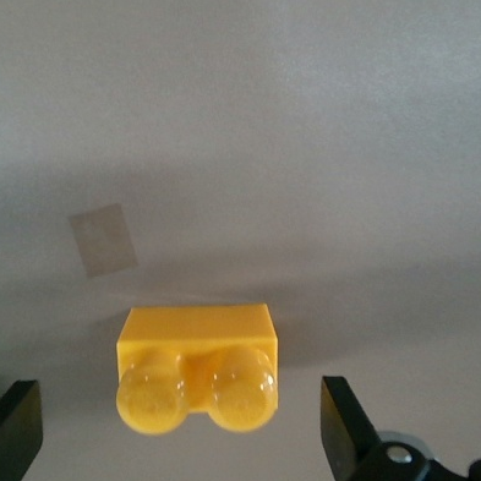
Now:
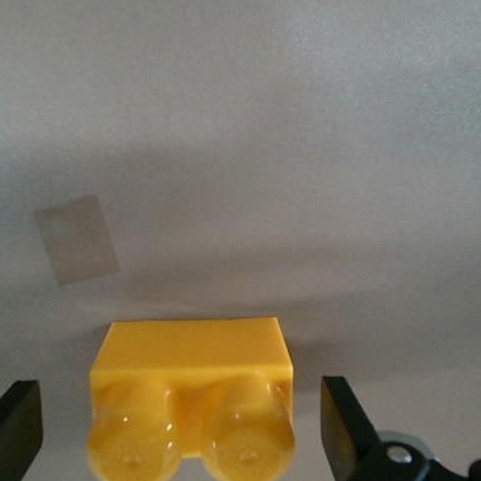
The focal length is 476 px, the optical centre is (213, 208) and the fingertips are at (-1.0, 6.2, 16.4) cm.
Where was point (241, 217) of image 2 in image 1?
[237, 221]
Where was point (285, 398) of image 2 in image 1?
[271, 362]
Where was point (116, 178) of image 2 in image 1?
[136, 189]
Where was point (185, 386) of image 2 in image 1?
[192, 354]
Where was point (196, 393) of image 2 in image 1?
[201, 359]
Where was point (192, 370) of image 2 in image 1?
[198, 342]
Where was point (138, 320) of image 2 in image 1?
[153, 305]
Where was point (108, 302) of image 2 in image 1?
[128, 291]
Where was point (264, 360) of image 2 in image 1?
[255, 335]
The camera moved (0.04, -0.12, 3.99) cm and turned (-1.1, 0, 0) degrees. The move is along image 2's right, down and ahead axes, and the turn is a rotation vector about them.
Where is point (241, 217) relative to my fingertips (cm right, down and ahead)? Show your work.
Same point in image 1: (237, 221)
Lens distortion: small
Without the rotation = (237, 221) rotated by (1.1, 0, 0) degrees = (237, 212)
Disparity in y = 212 - 217 = -5 px, too small to triangulate
Depth by eye ≈ 17.3 cm
Right of the camera = (x - centre x) · depth / focal length = (241 - 213) · 17.3 / 476 = 1.0 cm
Down from the camera = (y - centre y) · depth / focal length = (217 - 208) · 17.3 / 476 = 0.3 cm
Offset = (right, down, depth) - fingertips = (1.0, 0.3, 17.3) - (-1.0, 6.2, 16.4) = (2.0, -5.9, 0.9) cm
Would closing now pinch that exact spot? no
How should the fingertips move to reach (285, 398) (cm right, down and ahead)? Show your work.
Same point in image 1: (271, 362)
Lens distortion: small
Without the rotation = (271, 362) rotated by (1.1, 0, 0) degrees = (271, 352)
Disparity in y = 352 - 398 = -46 px
Pixels from centre = 352 - 208 = 144 px
Depth = (focal length · move down - pixels from centre · move ahead) / disparity = (476 · (-0.12) - 144 · 3.99) / (-46) = (-57.12 - 574.56) / (-46) = -631.68 / (-46) = 13.7 cm
Right of the camera = (x - centre x) · depth / focal length = (285 - 213) · 13.7 / 476 = 2.1 cm
Down from the camera = (y - centre y) · depth / focal length = (398 - 208) · 13.7 / 476 = 5.5 cm
Offset = (right, down, depth) - fingertips = (2.1, 5.5, 13.7) - (-1.0, 6.2, 16.4) = (3.1, -0.7, -2.7) cm
Would closing now pinch that exact spot? maybe
